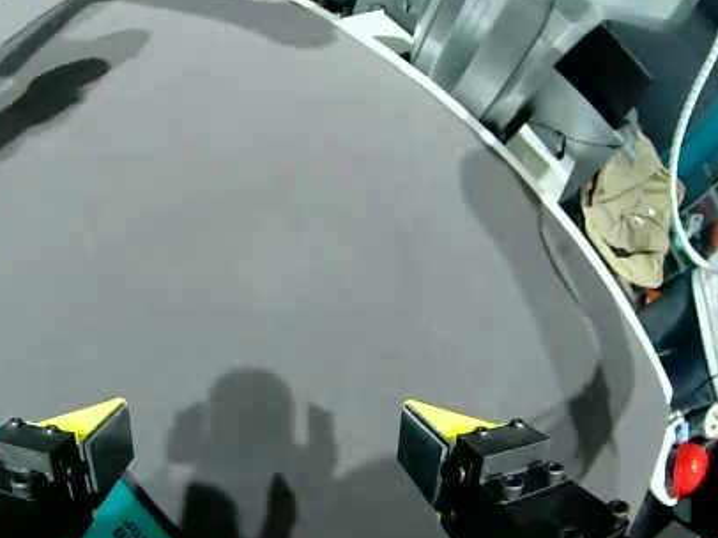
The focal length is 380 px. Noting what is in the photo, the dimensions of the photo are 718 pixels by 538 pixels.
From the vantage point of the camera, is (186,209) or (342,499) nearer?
(342,499)

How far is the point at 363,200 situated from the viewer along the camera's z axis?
1.328 ft

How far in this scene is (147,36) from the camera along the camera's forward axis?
422 millimetres

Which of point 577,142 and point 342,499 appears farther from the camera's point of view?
point 577,142

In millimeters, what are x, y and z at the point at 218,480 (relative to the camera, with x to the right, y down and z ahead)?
(-105, 171, 250)

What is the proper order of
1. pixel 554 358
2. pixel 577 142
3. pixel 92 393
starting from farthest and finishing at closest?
1. pixel 577 142
2. pixel 554 358
3. pixel 92 393

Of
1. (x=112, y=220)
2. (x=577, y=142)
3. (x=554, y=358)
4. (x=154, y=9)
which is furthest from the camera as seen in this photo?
(x=577, y=142)

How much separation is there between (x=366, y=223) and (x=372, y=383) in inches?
6.43

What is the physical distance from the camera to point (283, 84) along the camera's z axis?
0.449 metres

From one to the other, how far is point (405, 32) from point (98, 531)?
1.346 meters

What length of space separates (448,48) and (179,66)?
0.596m

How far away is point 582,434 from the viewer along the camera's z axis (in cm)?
38.8

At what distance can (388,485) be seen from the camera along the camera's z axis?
294mm

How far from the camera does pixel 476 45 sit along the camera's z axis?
682mm

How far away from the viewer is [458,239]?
430 millimetres

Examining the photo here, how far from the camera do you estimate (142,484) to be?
22.5cm

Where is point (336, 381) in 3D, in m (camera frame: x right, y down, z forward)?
(-0.017, 0.098, 0.317)

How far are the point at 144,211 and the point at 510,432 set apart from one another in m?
0.352

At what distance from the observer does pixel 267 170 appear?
38.2cm

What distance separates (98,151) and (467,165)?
1.531 feet

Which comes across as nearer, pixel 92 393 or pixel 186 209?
pixel 92 393

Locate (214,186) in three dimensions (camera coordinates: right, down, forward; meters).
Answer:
(-0.144, -0.085, 0.353)

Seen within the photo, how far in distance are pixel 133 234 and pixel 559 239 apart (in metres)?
0.553
